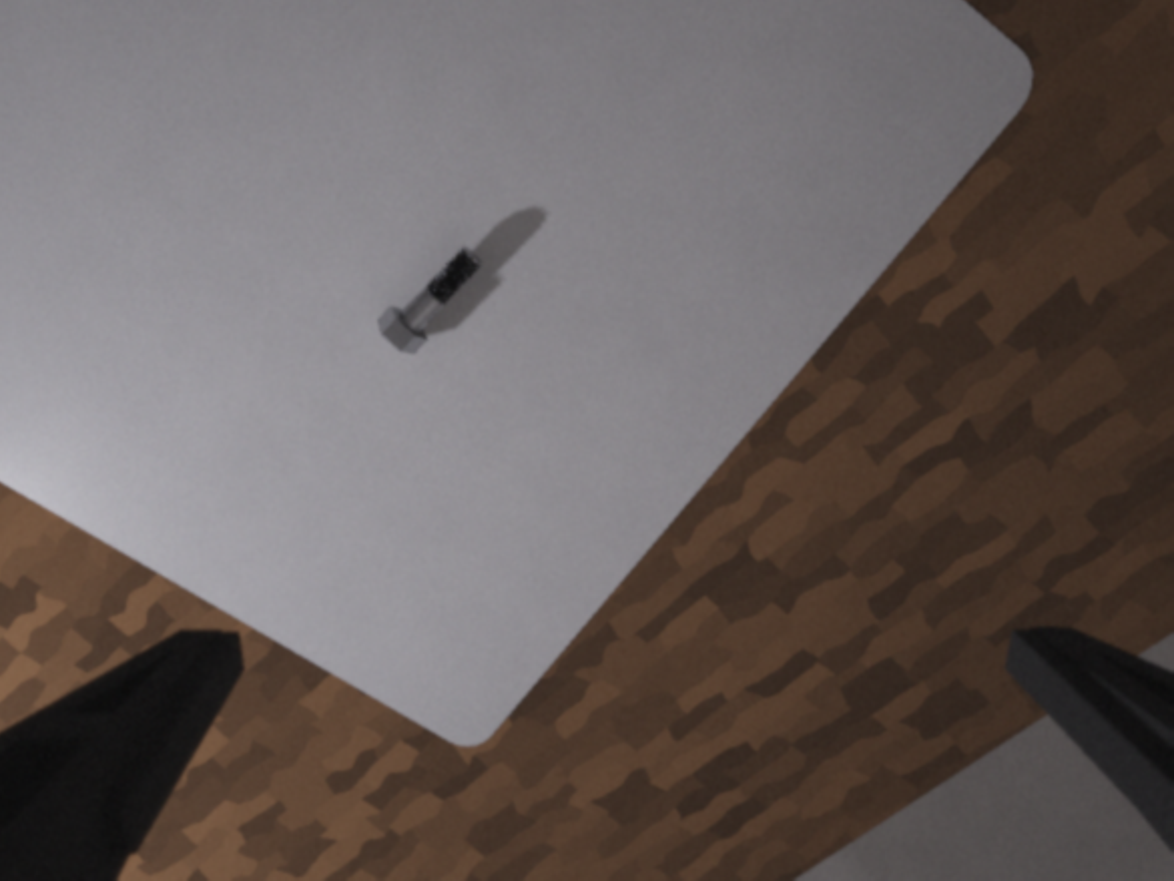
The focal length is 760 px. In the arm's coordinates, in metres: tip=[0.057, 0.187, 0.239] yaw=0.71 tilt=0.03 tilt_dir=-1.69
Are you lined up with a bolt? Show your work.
Bolt: pixel (426, 304)
Spot straight below the gripper: (572, 293)
Error right in the image: about -0.061 m
Error up in the image: about -0.002 m
Image right, in the arm's axes = (cos(yaw), sin(yaw)) = (cos(0.71), sin(0.71)) = (0.758, 0.652)
Image up, in the arm's axes = (-sin(yaw), cos(yaw)) = (-0.652, 0.758)
Move = error right * image right + error up * image up = -0.061 * (0.758, 0.652) + (-0.002) * (-0.652, 0.758) = (-0.045, -0.041) m
Goal = tip + move = (0.057, 0.187) + (-0.045, -0.041) = (0.012, 0.146) m
Length of the move = sqrt((-0.045)^2 + (-0.041)^2) = 0.061 m
Lined up (within 0.02 m)? 0.061 >= 0.02, so no
